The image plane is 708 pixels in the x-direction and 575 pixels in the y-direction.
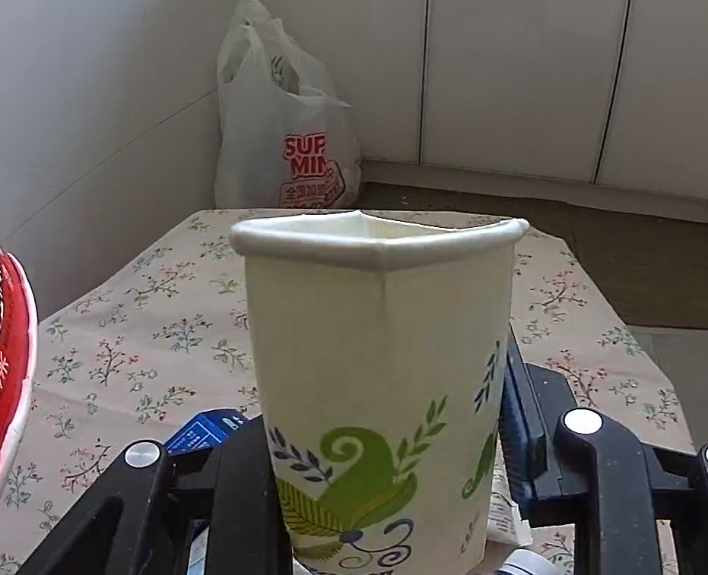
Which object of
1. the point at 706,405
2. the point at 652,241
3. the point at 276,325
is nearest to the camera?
the point at 276,325

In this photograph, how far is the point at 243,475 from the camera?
0.075 meters

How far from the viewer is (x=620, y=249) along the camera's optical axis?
0.885m

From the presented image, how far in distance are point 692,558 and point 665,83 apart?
3.307 ft

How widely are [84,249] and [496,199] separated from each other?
866 millimetres

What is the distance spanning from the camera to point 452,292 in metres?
0.066

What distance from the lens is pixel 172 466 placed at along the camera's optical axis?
0.081m

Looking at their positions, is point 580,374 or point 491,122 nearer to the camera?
point 580,374

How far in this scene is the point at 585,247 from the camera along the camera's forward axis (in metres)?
0.902

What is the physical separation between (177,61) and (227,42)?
0.398 feet

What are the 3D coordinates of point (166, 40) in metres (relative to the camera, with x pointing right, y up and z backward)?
(-0.345, 0.407, -0.688)

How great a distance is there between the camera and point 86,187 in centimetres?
60.8

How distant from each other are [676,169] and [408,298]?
1.094 m

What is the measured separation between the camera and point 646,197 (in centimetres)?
92.6

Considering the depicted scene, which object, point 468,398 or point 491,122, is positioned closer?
point 468,398

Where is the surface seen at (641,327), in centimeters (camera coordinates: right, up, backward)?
(50.0, -8.7, -71.6)

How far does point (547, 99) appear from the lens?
85.1cm

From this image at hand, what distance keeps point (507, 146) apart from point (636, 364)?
710mm

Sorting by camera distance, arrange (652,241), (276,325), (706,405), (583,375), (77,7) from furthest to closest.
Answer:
(652,241) > (706,405) > (77,7) > (583,375) > (276,325)

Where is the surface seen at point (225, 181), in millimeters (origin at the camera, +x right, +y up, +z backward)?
(-262, 203, -901)

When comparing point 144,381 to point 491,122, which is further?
point 491,122

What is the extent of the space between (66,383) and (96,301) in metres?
0.114

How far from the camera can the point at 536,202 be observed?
103.2cm
